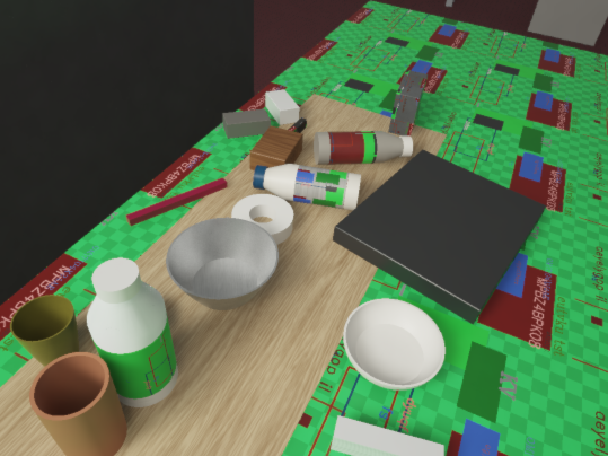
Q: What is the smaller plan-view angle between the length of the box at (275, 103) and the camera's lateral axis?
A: roughly 66 deg
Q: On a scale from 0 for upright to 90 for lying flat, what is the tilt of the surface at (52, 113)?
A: roughly 0 deg
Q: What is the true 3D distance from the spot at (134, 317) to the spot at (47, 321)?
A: roughly 14.3 centimetres
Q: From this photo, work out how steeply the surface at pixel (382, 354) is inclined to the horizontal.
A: roughly 0 deg
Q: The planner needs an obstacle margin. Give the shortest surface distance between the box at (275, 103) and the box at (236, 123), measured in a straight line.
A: roughly 1.7 centimetres
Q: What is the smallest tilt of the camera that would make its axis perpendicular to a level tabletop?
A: roughly 46 deg
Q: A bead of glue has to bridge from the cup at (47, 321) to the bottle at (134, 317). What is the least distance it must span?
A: roughly 3.2 centimetres
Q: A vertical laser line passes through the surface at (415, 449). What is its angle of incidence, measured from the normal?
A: roughly 0 deg
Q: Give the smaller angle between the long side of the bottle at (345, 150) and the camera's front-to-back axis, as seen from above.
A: roughly 79 deg
